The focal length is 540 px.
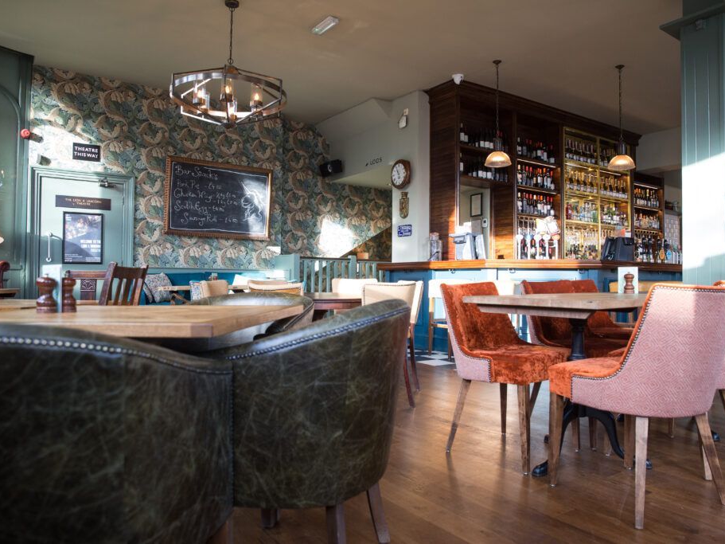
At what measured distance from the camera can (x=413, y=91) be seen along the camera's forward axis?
742 cm

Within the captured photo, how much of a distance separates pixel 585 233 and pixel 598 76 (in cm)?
282

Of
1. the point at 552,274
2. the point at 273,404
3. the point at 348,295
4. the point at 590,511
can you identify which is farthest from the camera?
the point at 552,274

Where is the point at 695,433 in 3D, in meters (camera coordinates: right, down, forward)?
(1.87, 0.91, 2.95)

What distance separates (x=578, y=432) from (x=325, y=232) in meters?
6.84

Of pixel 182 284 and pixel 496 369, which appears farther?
pixel 182 284

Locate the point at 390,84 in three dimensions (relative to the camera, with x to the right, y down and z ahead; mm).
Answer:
(377, -2521, 7179)

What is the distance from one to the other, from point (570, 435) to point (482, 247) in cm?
359

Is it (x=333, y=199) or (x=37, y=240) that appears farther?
(x=333, y=199)

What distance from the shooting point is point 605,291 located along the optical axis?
562cm

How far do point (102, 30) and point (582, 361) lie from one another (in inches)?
232

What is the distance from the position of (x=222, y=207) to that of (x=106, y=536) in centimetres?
720

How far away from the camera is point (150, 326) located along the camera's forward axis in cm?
123

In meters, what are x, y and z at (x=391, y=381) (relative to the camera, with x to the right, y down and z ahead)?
(0.08, 0.29, 1.40)

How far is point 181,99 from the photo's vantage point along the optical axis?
13.3ft

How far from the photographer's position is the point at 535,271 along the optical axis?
5.72 meters

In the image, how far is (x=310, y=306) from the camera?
6.97ft

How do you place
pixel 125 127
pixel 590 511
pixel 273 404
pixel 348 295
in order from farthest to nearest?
pixel 125 127 > pixel 348 295 > pixel 590 511 > pixel 273 404

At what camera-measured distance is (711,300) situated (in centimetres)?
183

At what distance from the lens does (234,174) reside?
7.88 metres

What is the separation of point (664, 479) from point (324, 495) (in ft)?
5.67

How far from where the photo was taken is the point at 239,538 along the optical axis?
5.91ft

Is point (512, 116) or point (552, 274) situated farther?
point (512, 116)
